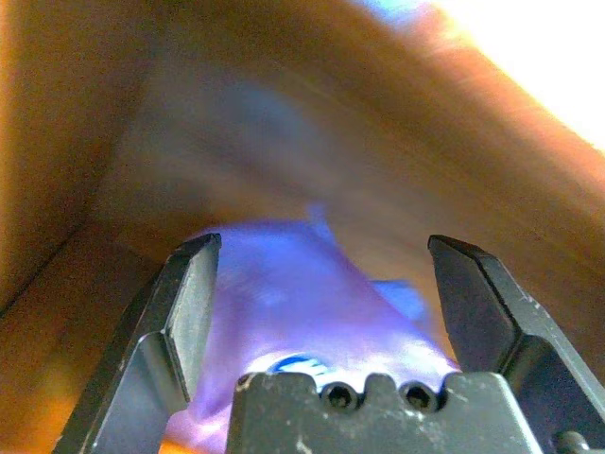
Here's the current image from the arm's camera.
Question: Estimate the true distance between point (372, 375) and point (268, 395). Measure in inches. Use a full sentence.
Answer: The estimated distance from point (268, 395) to point (372, 375) is 0.7 in.

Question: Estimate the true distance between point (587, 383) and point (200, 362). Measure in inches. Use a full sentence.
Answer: The estimated distance from point (200, 362) to point (587, 383) is 3.1 in.

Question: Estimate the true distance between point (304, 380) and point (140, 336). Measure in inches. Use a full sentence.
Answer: The estimated distance from point (140, 336) to point (304, 380) is 1.2 in.

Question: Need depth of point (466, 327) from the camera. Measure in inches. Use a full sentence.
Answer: Along the camera's viewing axis, point (466, 327) is 3.6 in out.

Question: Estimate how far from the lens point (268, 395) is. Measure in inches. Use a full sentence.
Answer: From where the picture was taken, point (268, 395) is about 2.4 in away.

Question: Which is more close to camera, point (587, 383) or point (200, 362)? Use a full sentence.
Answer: Comparing how far point (587, 383) and point (200, 362) are from the camera, the nearer is point (587, 383).

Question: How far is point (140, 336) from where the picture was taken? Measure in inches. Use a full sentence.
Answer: The distance between the lens and point (140, 336) is 2.7 in.

